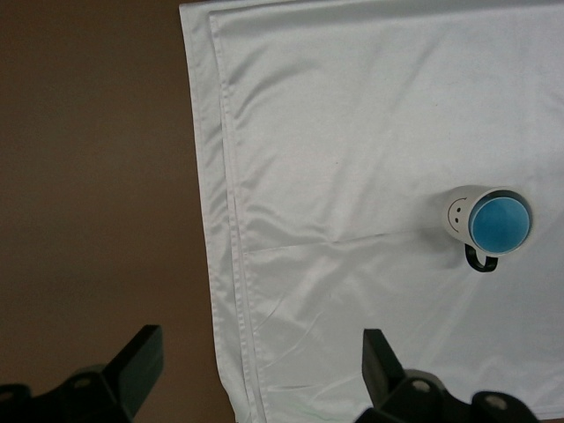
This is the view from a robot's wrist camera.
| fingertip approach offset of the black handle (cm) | 31 |
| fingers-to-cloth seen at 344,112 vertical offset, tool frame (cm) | 19 up |
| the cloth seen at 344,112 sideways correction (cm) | 10 right |
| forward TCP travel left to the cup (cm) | 29 |
